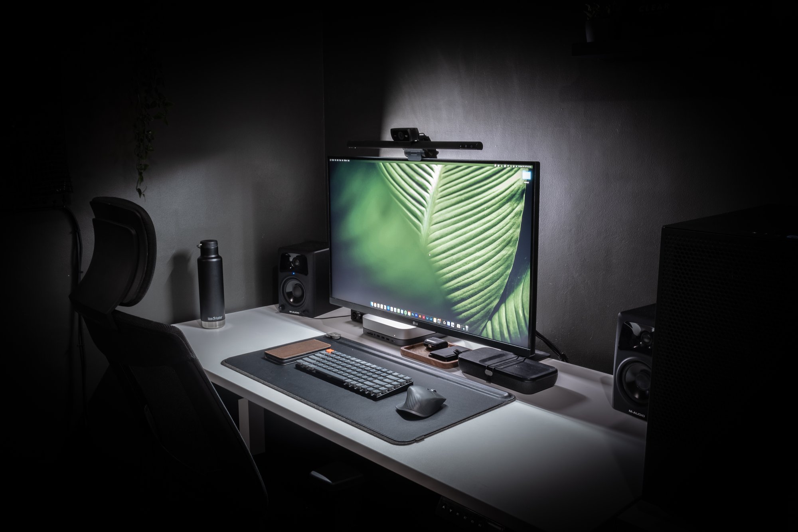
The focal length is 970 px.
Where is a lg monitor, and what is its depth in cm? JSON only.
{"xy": [437, 246], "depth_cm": 234.0}
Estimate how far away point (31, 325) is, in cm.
253.1
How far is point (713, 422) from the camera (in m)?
1.63
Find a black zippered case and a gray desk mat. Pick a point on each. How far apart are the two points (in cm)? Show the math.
Black zippered case: at (507, 370), depth ≈ 221.0 cm
Gray desk mat: at (382, 407), depth ≈ 208.3 cm
Gap across the image ≈ 29.1 cm
Depth gap = 221.0 − 208.3 = 12.7 cm
Total distance = √(gap across the image² + depth gap²) = √(29.1² + 12.7²) = 31.8 cm
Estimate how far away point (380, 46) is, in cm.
279.0
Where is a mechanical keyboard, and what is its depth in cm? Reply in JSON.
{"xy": [354, 374], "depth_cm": 223.1}
